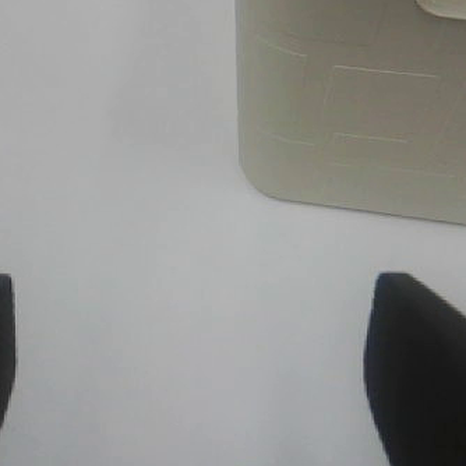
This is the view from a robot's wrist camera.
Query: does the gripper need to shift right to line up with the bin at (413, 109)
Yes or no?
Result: yes
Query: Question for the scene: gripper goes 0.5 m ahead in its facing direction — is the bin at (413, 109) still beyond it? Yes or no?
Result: no
